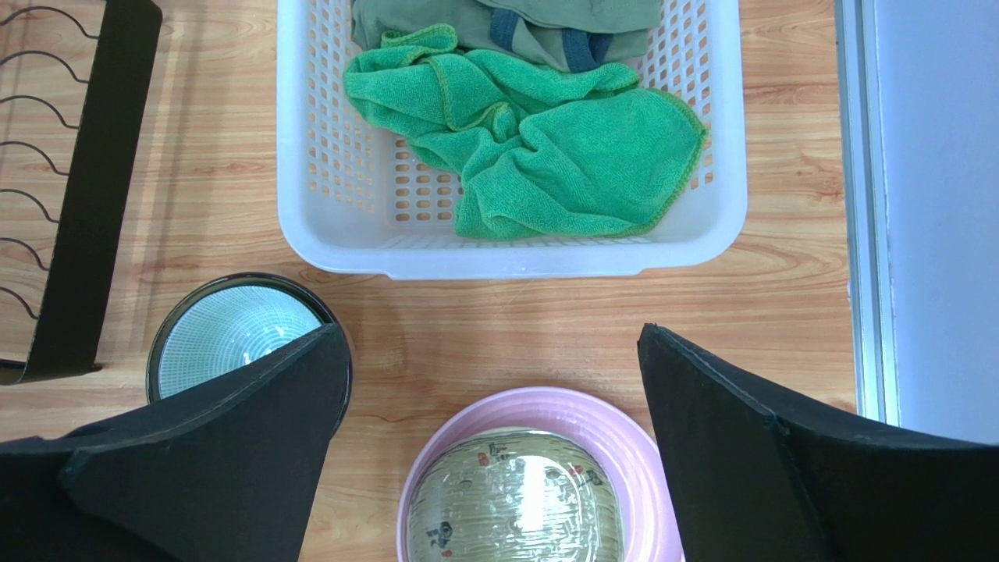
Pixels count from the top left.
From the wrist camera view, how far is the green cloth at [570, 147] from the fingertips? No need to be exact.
221mm

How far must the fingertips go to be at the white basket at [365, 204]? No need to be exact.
234mm

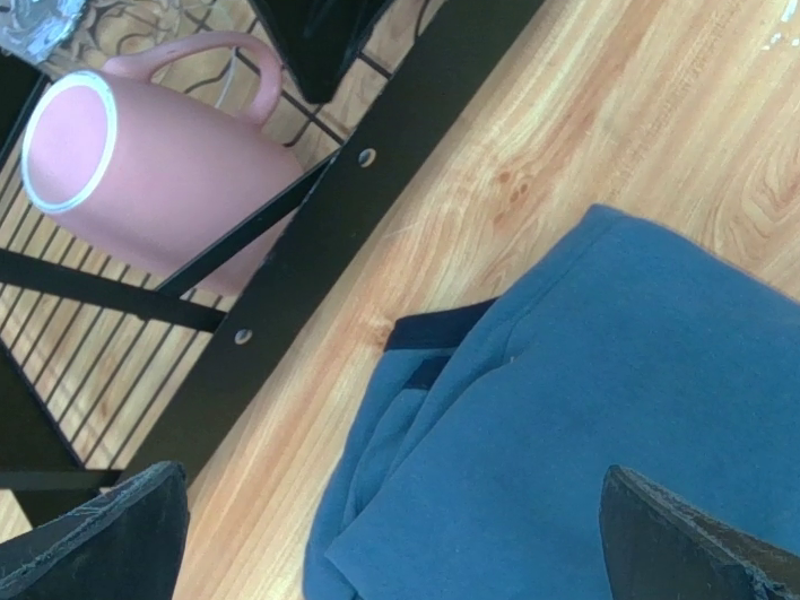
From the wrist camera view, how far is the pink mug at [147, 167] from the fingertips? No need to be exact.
199mm

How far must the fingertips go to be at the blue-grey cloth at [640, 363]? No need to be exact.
143mm

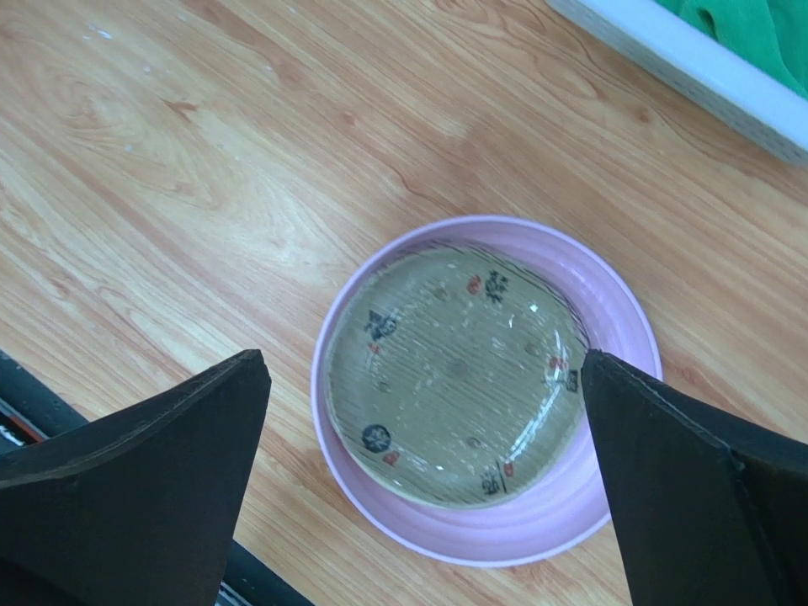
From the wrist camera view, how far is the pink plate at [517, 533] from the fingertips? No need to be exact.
214mm

